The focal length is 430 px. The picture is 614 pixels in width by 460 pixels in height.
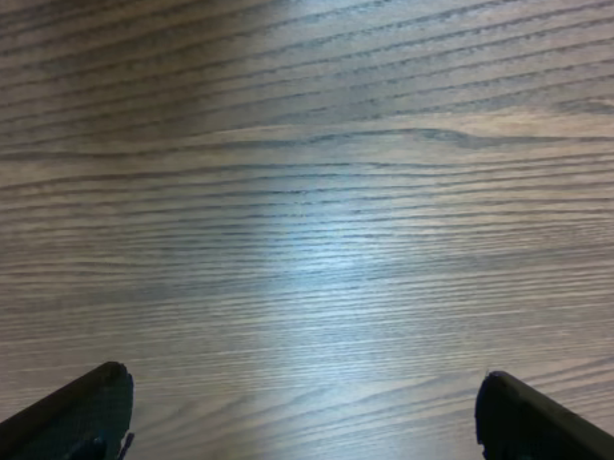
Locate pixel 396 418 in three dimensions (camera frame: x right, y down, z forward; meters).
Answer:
(0.058, 0.124, 0.282)

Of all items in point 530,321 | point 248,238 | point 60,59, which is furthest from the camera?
point 530,321

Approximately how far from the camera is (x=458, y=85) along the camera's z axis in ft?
0.532

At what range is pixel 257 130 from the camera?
0.546ft

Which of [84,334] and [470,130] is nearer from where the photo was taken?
[470,130]

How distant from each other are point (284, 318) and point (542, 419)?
161 millimetres

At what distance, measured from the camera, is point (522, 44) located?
15.5cm

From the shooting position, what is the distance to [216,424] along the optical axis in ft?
0.888

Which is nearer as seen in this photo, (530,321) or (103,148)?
(103,148)

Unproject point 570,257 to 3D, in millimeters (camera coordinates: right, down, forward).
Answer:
(131, 14, 214)

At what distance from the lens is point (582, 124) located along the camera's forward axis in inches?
6.86

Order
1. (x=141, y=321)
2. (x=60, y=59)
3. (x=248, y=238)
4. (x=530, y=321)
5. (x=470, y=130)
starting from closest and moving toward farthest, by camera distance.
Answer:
(x=60, y=59) → (x=470, y=130) → (x=248, y=238) → (x=141, y=321) → (x=530, y=321)

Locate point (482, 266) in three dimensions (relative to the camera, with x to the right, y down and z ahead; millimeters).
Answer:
(87, 18, 213)

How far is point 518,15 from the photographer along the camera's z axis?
0.150m

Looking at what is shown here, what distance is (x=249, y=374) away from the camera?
24.6cm

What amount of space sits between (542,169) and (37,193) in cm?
21.1

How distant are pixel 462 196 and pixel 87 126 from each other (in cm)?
15.5

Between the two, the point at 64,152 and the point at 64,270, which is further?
the point at 64,270

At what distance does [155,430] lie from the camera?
0.270 metres

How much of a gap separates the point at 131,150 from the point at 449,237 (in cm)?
14.3

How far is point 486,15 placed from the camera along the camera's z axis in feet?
0.489

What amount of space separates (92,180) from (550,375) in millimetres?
279

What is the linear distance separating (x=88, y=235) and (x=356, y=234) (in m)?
0.117
